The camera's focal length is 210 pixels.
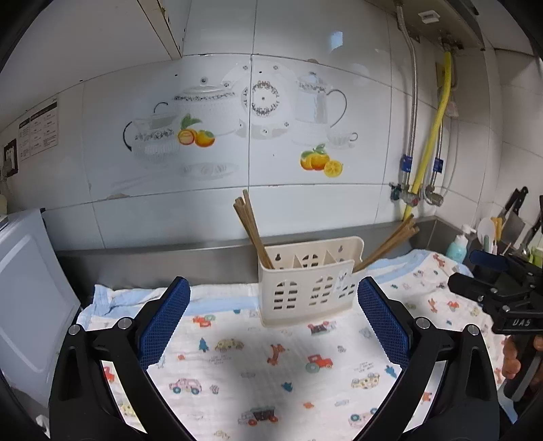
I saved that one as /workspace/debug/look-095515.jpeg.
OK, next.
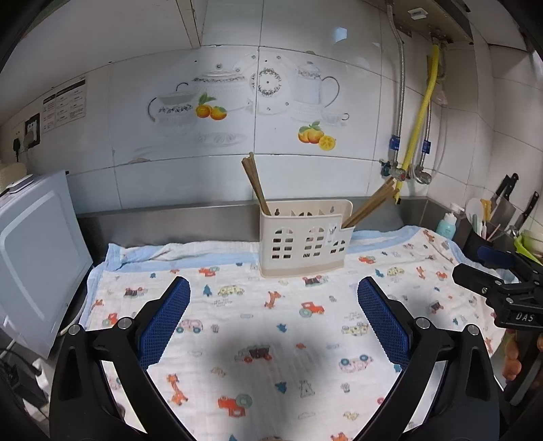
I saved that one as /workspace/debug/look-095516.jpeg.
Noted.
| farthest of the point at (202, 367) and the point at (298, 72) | point at (298, 72) |
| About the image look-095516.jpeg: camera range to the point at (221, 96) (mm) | 367 |
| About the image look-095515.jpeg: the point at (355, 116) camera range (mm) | 379 |
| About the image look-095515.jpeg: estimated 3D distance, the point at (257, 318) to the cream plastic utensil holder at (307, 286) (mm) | 129 |
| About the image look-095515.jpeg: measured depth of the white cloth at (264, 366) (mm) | 274 |
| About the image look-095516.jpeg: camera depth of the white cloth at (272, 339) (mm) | 289 |
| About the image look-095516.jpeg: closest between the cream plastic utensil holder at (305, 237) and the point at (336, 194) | cream plastic utensil holder at (305, 237) |
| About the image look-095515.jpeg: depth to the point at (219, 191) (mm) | 374 |
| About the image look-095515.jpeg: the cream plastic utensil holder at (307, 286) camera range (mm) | 317 |
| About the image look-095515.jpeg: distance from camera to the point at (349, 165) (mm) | 424 |
